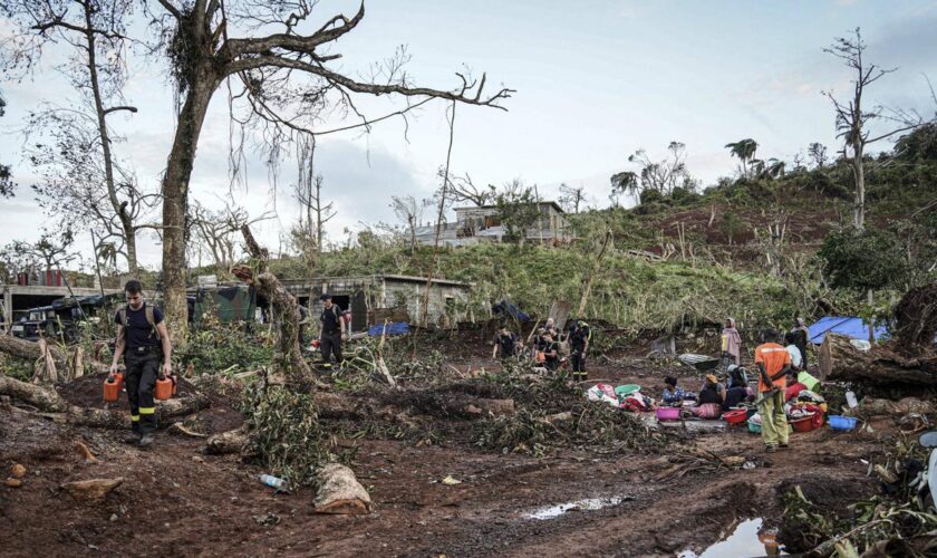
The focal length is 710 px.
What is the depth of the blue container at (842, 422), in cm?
868.0
